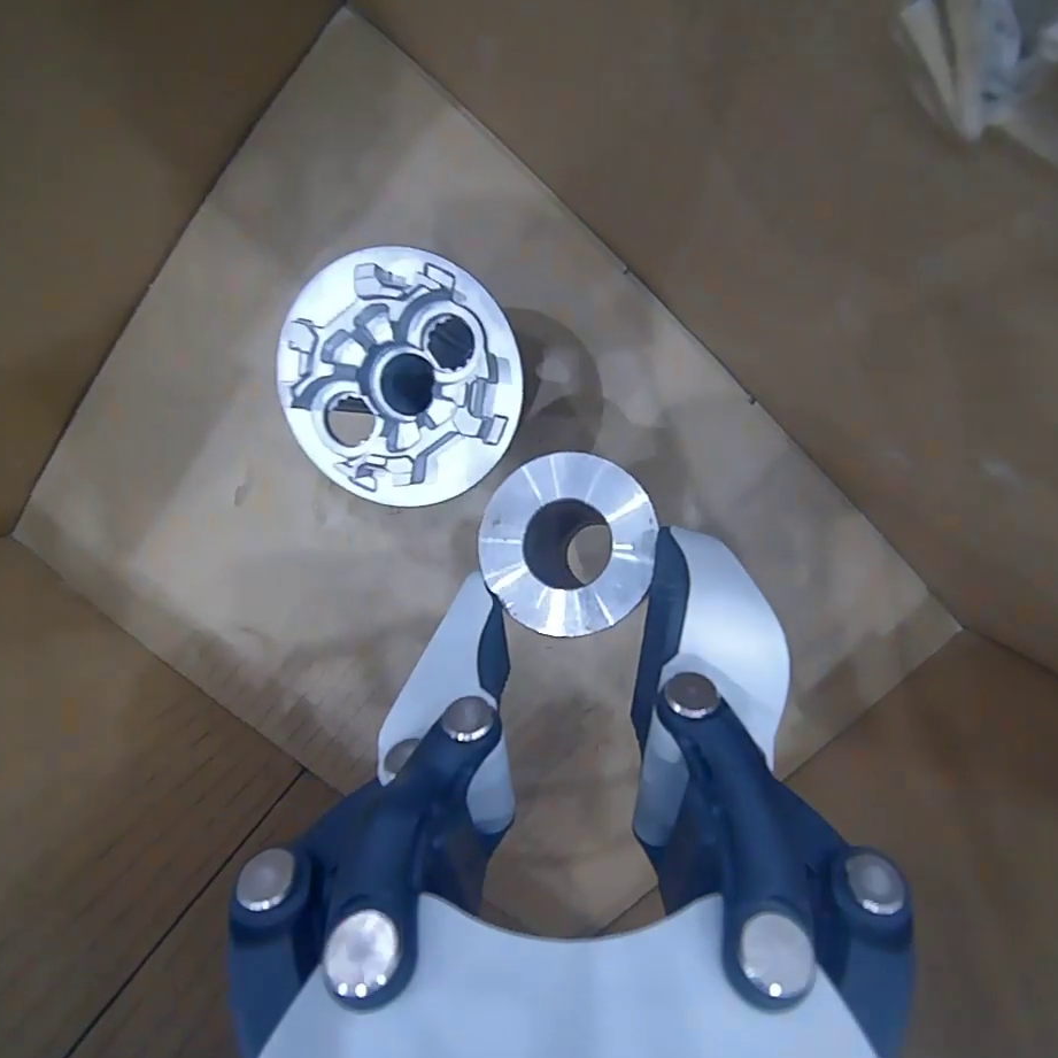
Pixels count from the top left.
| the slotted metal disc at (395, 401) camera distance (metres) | 0.132 |
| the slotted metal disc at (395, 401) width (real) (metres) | 0.057 |
